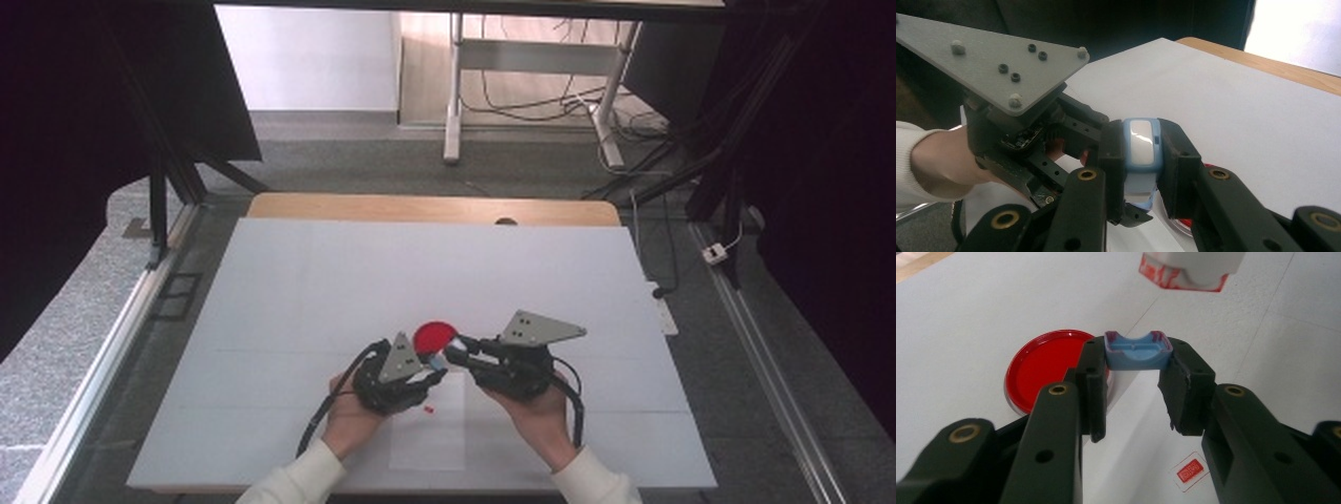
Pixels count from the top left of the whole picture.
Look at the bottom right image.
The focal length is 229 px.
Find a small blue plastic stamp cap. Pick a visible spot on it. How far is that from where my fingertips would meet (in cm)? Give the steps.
Where the fingertips would meet: pixel (1128, 368), depth ≈ 10.8 cm
Small blue plastic stamp cap: pixel (1137, 350), depth ≈ 8.3 cm
Ahead = object depth − fingertip depth = 8.3 − 10.8 = -2.5 cm
Right of the fingertips ≈ 0.2 cm
Down from the fingertips ≈ -0.6 cm
Straight-line distance = √(ahead² + right² + down²) = √((-2.5)² + 0.2² + (-0.6)²) = 2.6 cm
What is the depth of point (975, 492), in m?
0.047
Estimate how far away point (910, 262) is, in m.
0.350
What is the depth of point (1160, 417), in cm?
15.3
